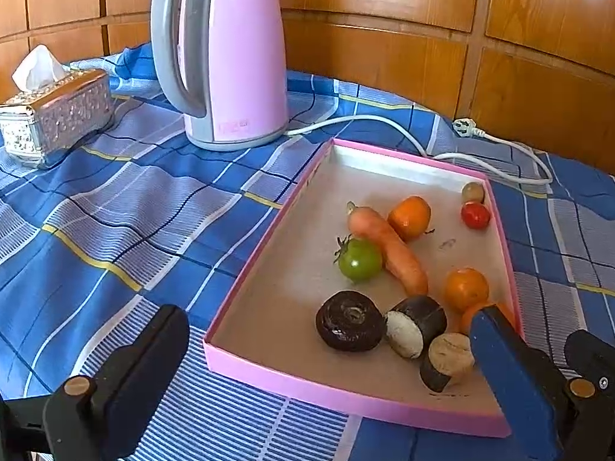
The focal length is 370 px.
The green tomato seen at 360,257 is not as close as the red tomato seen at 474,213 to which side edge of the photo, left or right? Right
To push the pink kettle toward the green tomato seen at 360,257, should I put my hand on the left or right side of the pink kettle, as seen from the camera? Left
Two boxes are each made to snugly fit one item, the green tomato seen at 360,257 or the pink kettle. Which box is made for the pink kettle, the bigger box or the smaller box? The bigger box
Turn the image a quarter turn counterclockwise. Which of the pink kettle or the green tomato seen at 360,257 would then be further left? The pink kettle
